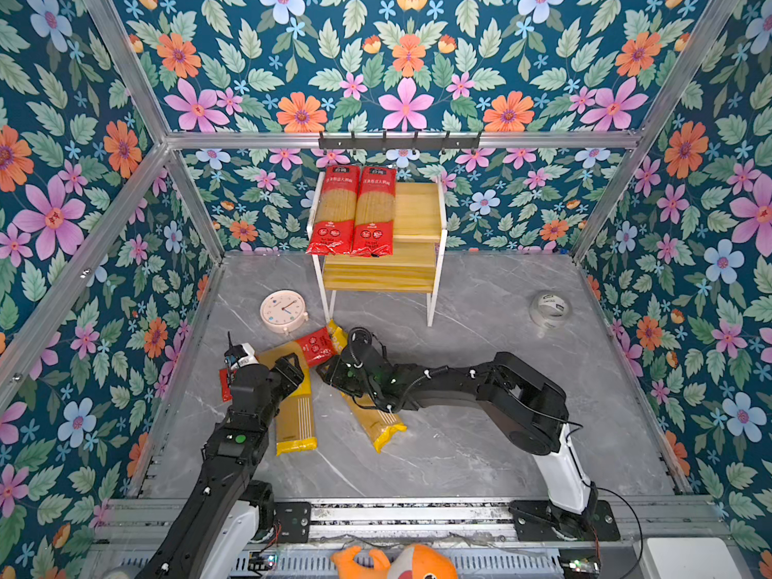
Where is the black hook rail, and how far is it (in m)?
(354, 143), 0.937 m
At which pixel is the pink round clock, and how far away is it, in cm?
(284, 311), 106.1 cm
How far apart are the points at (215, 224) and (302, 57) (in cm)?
59.7
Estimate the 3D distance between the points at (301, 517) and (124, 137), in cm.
89.8
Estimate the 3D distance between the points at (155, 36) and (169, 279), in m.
0.565
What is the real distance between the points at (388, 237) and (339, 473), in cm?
52.1
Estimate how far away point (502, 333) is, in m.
1.041
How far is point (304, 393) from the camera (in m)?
0.917
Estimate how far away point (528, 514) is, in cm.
73.3
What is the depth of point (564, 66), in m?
0.827
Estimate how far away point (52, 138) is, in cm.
65.7
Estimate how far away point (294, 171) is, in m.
1.043
